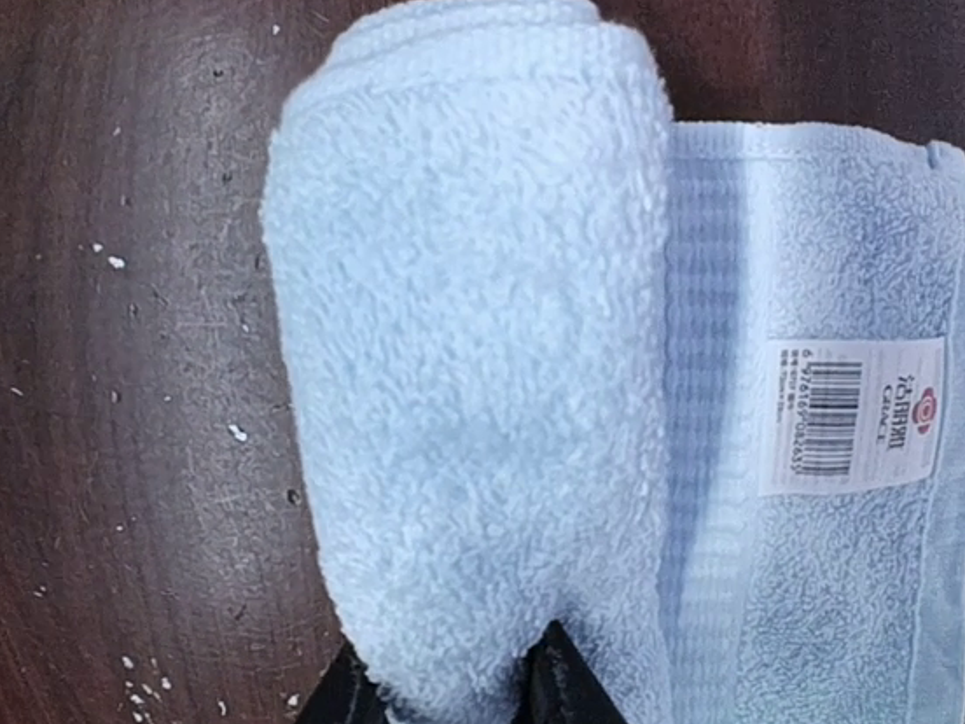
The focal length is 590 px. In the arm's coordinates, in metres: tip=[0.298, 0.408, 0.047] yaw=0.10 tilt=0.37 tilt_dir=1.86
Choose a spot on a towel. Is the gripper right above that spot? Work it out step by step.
Towel: pixel (465, 221)
Where the gripper would land: (458, 648)
Offset right in the picture ≈ 0.004 m
Offset up in the picture ≈ 0.067 m
Picture right, in the arm's axes = (cos(yaw), sin(yaw)) = (cos(0.10), sin(0.10)) = (0.995, 0.100)
Picture up, in the arm's axes = (-sin(yaw), cos(yaw)) = (-0.100, 0.995)
Move = offset right × picture right + offset up × picture up = 0.004 × (0.995, 0.100) + 0.067 × (-0.100, 0.995) = (-0.003, 0.067) m
New position = tip + move = (0.298, 0.408) + (-0.003, 0.067) = (0.295, 0.475) m
Length of the move = √((-0.003)² + 0.067²) = 0.067 m
Lined up (within 0.02 m)? 0.067 ≥ 0.02, so no
